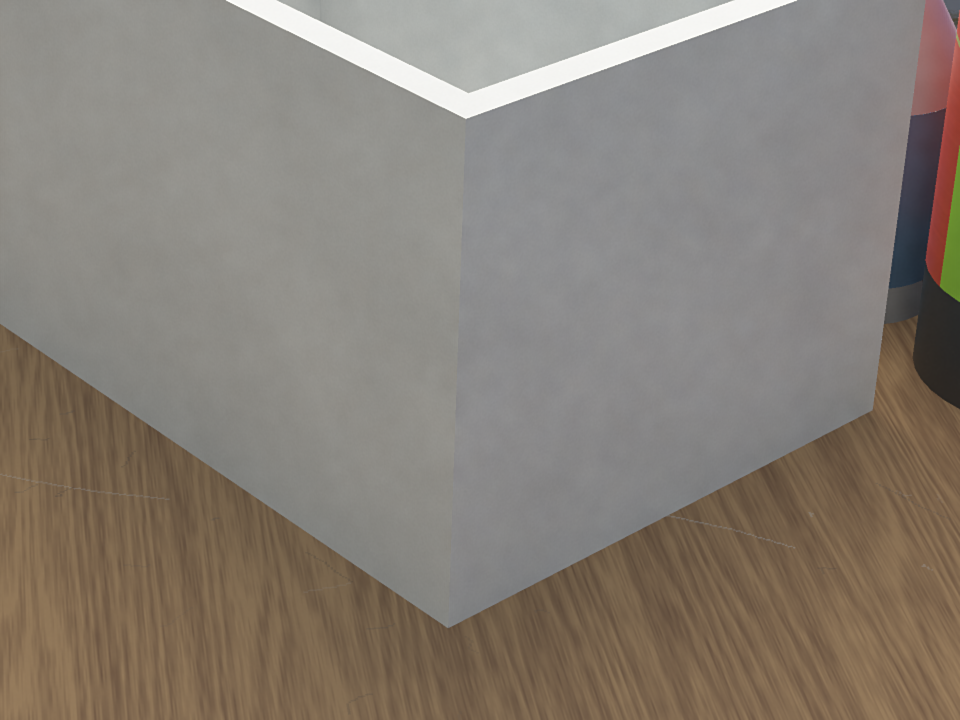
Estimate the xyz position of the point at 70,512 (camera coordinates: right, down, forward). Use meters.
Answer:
(-0.132, 0.049, 0.835)

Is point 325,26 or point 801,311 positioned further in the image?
point 801,311

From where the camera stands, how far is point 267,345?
81.1cm

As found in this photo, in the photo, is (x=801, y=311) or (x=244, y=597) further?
(x=801, y=311)

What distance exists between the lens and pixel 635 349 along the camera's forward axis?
0.797m

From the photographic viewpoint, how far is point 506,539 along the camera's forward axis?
0.790 metres

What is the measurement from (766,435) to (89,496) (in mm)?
225

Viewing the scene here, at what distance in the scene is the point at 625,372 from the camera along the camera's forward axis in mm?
798

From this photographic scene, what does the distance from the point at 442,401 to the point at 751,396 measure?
0.463ft

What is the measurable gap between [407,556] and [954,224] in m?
0.233

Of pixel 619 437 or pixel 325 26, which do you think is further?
pixel 619 437

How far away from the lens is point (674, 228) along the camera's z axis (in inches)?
30.95

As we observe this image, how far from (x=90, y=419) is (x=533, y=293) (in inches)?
7.97

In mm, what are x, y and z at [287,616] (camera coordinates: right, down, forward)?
(-59, 78, 790)

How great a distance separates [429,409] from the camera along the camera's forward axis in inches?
29.84

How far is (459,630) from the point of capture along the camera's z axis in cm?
78.7

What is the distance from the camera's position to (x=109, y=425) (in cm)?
88.1

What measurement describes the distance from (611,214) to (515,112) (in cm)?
6.1

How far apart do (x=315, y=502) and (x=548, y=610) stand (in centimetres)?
8.3

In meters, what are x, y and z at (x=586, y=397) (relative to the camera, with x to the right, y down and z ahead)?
(0.032, 0.011, 0.789)

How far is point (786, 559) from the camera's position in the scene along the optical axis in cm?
82.6
